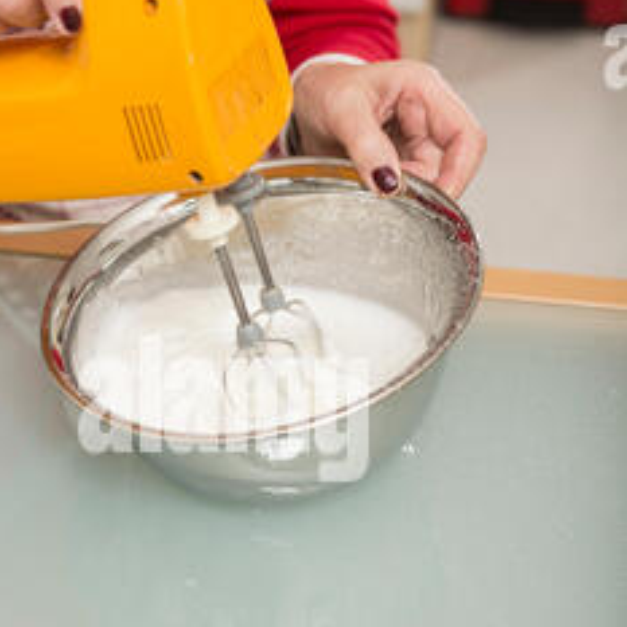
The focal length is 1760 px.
Does the stainless steel mixing bowl stretch wider than 3 inches? True or false?
True.
What's the distance to the yellow hand mixer from the camera position, in inches?
About 29.6 inches.
